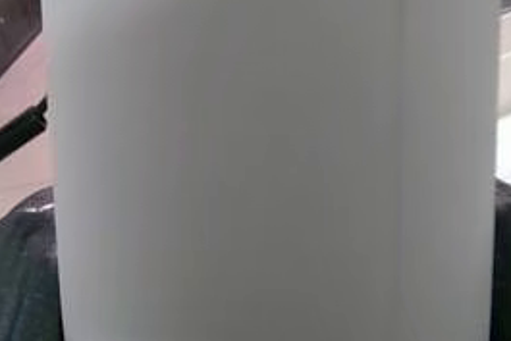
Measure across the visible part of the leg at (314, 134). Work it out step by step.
Actual size ~ 3.5 cm
Edges: (53, 134), (494, 134)
Apparent size = 494 - 53 = 441 px
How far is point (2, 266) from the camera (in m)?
0.07
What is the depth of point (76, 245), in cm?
6.1
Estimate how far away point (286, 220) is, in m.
0.06
